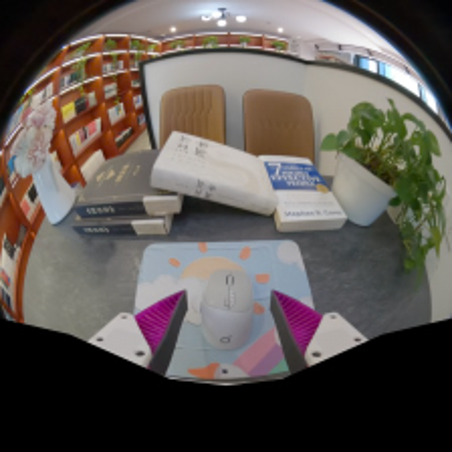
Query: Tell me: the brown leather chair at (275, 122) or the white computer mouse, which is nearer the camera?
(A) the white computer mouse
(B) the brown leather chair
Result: (A) the white computer mouse
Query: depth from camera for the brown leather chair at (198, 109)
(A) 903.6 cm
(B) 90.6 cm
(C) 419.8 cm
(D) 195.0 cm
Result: (B) 90.6 cm
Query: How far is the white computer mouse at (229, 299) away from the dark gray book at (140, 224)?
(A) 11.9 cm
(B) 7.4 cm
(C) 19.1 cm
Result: (C) 19.1 cm
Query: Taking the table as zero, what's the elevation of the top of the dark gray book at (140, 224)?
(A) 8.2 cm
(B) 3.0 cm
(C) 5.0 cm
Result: (B) 3.0 cm
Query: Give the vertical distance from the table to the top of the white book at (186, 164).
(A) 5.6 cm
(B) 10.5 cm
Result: (B) 10.5 cm
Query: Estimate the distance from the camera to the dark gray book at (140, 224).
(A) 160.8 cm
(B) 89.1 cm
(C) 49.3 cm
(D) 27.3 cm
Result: (D) 27.3 cm
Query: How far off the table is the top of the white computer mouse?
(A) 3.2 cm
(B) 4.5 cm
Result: (B) 4.5 cm
